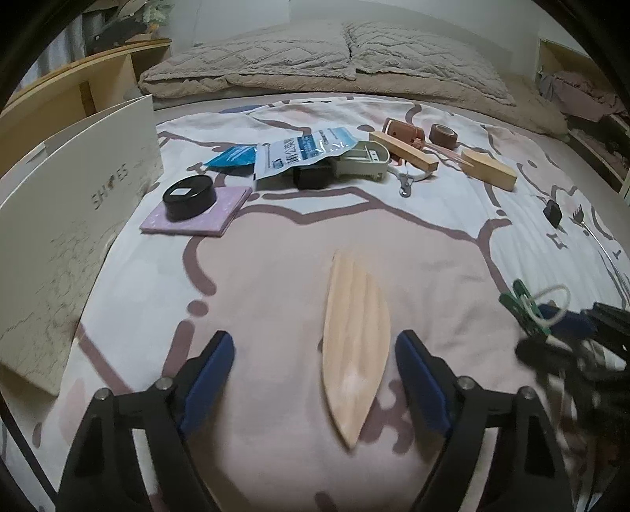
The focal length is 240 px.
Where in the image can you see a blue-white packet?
[303, 151]

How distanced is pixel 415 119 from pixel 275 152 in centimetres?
25.5

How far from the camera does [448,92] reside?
0.543 m

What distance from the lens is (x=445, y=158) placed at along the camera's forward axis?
0.809 feet

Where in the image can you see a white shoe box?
(79,220)

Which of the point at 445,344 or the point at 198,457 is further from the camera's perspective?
the point at 445,344

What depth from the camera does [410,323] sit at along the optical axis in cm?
12.1

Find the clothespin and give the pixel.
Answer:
(523,303)

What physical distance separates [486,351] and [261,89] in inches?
30.37

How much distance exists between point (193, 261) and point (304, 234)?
8.1cm

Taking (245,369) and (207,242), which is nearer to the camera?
(245,369)

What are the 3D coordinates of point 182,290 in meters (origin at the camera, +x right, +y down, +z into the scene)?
(-0.084, 0.013, 0.140)

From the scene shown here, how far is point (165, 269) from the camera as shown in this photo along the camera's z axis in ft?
0.496

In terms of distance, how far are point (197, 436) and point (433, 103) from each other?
0.879 m

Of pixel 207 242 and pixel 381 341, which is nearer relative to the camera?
pixel 381 341

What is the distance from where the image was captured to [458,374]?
0.327 feet

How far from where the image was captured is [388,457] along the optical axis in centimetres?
7.9

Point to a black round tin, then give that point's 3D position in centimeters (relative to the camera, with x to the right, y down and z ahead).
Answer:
[189,196], at (-10.0, -6.0, 17.2)

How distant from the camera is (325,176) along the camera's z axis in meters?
0.203

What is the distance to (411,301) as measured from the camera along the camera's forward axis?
0.130m

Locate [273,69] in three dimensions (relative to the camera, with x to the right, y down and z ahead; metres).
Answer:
(-0.117, -0.589, 0.525)
